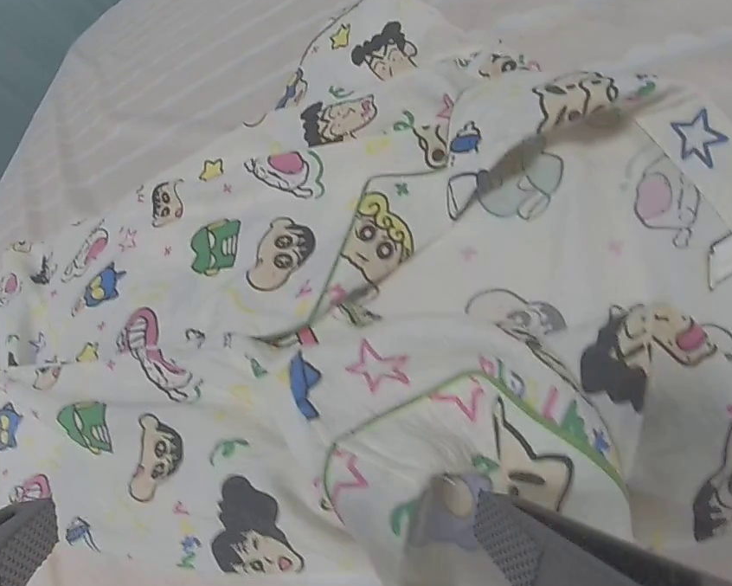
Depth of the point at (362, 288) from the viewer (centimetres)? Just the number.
23.2

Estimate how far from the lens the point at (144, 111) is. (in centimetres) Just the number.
49.4

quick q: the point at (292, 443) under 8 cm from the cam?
No

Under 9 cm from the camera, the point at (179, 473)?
No

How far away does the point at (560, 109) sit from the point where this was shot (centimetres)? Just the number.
19.8

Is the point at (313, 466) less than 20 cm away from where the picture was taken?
Yes

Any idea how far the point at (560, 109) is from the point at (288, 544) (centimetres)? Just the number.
22.6

